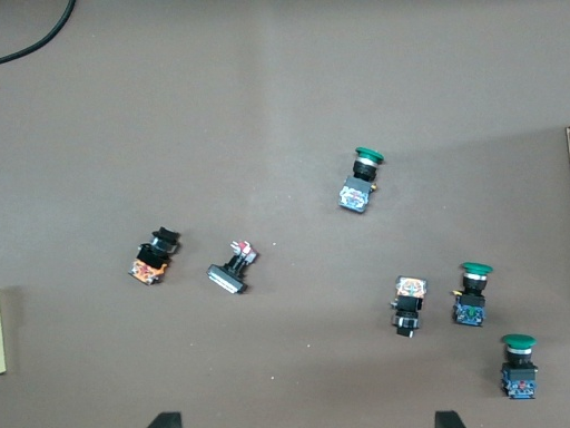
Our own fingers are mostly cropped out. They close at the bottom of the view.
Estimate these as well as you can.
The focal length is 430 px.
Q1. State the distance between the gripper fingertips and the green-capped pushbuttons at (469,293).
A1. About 43.1 centimeters straight-line.

